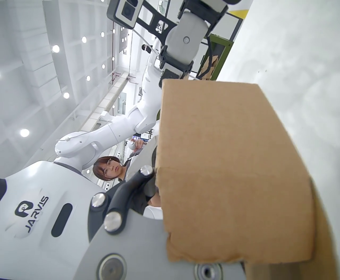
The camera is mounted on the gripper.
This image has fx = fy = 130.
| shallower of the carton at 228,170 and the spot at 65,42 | the carton at 228,170 |
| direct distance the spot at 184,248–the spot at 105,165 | 101.6 cm |
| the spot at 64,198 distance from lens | 27.8 cm |
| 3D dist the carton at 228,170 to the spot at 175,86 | 6.6 cm |
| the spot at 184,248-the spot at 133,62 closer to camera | the spot at 184,248 |
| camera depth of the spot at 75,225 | 26.8 cm |
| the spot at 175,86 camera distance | 9.1 cm |
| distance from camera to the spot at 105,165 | 92.5 cm |
